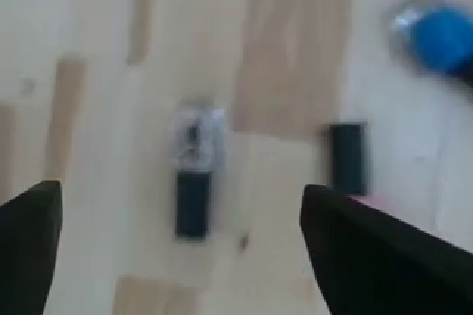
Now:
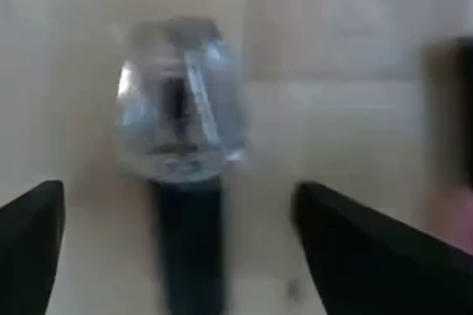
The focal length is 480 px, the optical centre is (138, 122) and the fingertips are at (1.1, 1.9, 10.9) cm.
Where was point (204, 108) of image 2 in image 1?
[206, 138]
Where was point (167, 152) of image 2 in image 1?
[185, 156]
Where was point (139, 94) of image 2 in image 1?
[177, 130]
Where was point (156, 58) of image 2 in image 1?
[187, 115]
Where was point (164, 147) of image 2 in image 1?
[184, 155]
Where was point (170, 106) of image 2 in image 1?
[189, 136]
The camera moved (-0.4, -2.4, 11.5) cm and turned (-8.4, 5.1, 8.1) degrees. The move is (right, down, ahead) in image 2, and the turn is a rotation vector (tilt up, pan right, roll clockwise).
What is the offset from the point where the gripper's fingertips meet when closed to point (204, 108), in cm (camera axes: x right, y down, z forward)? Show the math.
Match in image 1: (206, 138)
Lens distortion: small
With the camera's turn undone = (206, 138) rotated by (8.4, -5.1, -8.1) degrees = (160, 61)
Parallax in y = 61 - 108 = -47 px
Pixels from centre = 61 - 122 = -61 px
Depth = (focal length × move down - pixels from centre × move ahead) / parallax = (480 × (-2.4) - (-61) × 11.5) / (-47) = (-1152 - (-701.5)) / (-47) = -450.5 / (-47) = 9.6 cm
Right of the camera = (x - centre x) × depth / focal length = (204 - 138) × 9.6 / 480 = 1.3 cm
Down from the camera = (y - centre y) × depth / focal length = (108 - 122) × 9.6 / 480 = -0.3 cm
Offset = (right, down, depth) - fingertips = (1.3, -0.3, 9.6) - (1.1, 1.9, 10.9) = (0.2, -2.2, -1.3) cm
Would closing now pinch that exact spot? no
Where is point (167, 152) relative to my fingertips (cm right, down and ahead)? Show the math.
Match in image 1: (185, 156)
Lens distortion: small
With the camera's turn undone = (185, 156) rotated by (8.4, -5.1, -8.1) degrees = (142, 82)
Parallax in y = 82 - 152 = -70 px
Pixels from centre = 82 - 122 = -40 px
Depth = (focal length × move down - pixels from centre × move ahead) / parallax = (480 × (-2.4) - (-40) × 11.5) / (-70) = (-1152 - (-460)) / (-70) = -692 / (-70) = 9.9 cm
Right of the camera = (x - centre x) × depth / focal length = (167 - 138) × 9.9 / 480 = 0.6 cm
Down from the camera = (y - centre y) × depth / focal length = (152 - 122) × 9.9 / 480 = 0.6 cm
Offset = (right, down, depth) - fingertips = (0.6, 0.6, 9.9) - (1.1, 1.9, 10.9) = (-0.5, -1.3, -1.0) cm
Would closing now pinch that exact spot? maybe
